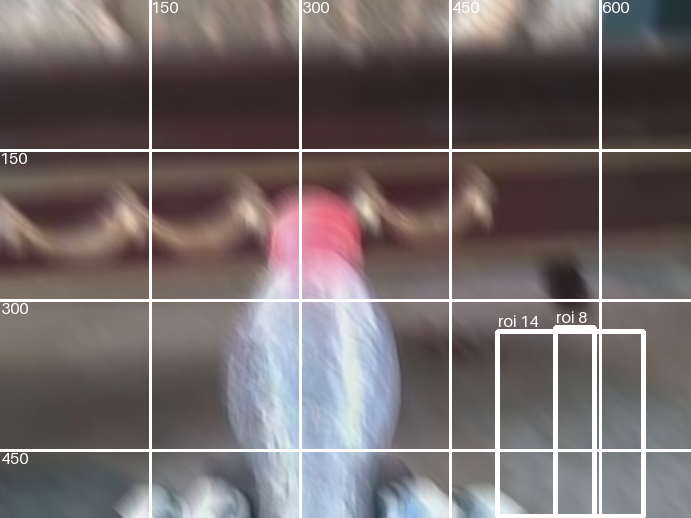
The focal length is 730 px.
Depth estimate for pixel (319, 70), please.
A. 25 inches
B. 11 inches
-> A
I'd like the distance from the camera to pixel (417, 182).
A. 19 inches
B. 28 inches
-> B
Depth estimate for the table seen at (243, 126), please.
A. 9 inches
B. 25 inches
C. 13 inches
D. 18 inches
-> B
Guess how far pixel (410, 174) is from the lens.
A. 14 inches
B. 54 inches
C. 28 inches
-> C
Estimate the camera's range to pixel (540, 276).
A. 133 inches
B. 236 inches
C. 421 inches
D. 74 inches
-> D
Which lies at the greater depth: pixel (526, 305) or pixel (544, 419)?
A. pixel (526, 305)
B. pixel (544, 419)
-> A
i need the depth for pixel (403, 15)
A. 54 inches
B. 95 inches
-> B
